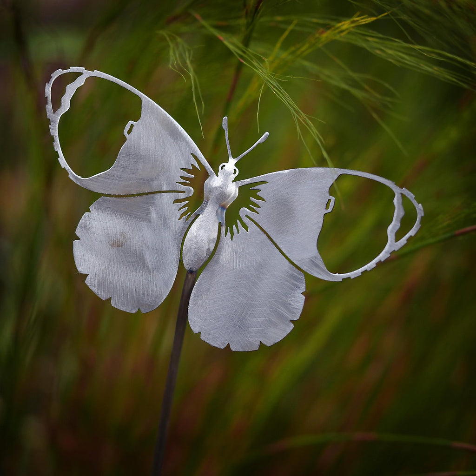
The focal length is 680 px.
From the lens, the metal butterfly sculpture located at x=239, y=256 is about 10.7 in away.
